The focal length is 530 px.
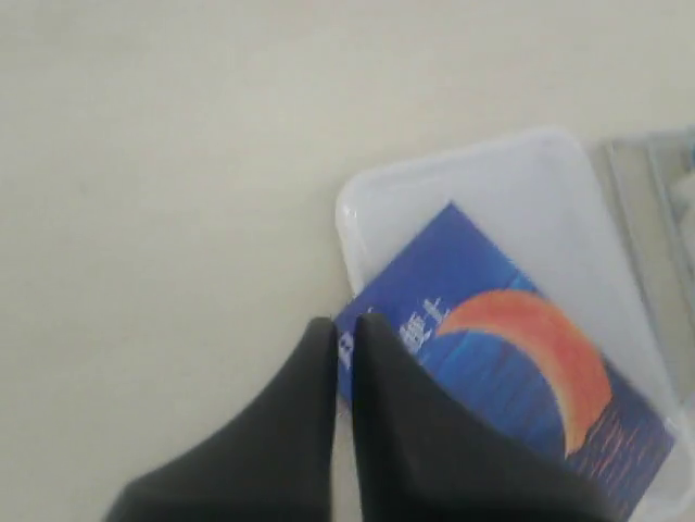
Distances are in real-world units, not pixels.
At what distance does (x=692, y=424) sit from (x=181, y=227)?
37.7 centimetres

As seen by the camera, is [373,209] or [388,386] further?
[373,209]

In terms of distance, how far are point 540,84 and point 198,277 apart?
301 millimetres

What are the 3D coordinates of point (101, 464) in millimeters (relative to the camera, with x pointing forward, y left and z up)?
(327, 148, -138)

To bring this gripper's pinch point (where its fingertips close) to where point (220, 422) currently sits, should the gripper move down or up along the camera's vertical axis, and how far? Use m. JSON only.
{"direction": "down", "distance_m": 0.085}

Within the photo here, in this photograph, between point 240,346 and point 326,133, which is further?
point 326,133

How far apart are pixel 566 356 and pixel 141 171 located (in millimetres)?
316

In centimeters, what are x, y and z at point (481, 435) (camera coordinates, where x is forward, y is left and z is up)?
(7.0, -1.8, -2.6)

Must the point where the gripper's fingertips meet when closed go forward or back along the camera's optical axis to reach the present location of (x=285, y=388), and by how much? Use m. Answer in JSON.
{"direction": "back", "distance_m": 0.036}

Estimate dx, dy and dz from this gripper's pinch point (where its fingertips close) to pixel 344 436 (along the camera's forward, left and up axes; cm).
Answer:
(22.4, 0.2, -9.6)

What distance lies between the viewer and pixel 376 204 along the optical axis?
1.263 ft

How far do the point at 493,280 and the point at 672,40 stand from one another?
271 millimetres

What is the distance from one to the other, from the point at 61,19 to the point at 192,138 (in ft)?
0.447

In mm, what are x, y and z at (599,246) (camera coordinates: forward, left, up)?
(394, -186, -7)

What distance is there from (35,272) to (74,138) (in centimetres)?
9.7

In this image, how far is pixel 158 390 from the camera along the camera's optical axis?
1.121 feet

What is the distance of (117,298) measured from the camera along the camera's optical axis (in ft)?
1.164

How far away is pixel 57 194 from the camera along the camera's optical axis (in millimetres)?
369

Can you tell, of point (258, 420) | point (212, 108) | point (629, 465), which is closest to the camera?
point (258, 420)

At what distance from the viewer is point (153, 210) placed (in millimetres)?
372

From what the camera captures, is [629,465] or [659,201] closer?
[629,465]

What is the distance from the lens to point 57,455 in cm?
32.6

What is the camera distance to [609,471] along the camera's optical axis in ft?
1.115

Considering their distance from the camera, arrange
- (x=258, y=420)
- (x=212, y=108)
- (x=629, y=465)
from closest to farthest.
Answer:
(x=258, y=420)
(x=629, y=465)
(x=212, y=108)

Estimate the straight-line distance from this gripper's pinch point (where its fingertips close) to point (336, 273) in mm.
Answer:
251

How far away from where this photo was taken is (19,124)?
379 millimetres

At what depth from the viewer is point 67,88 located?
0.389 metres
